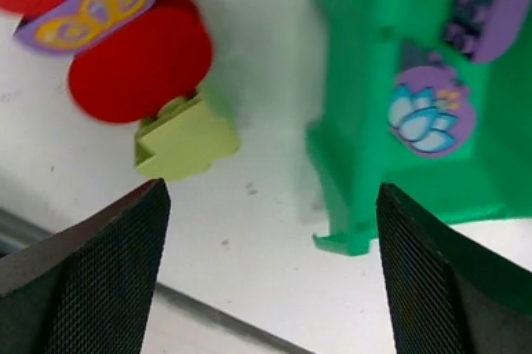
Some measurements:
Would the purple strip survive a crop that discards the right half of the image? yes
Which side edge, right or left, could the purple strip reach only after the longer sideways trip? right
